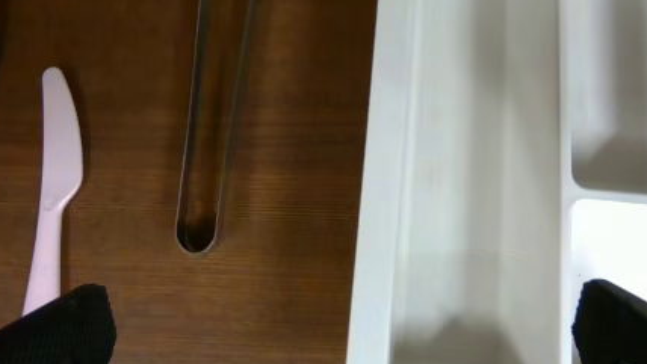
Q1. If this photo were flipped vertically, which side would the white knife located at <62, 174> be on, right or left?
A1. left

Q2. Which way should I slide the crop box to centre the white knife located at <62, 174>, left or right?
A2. left

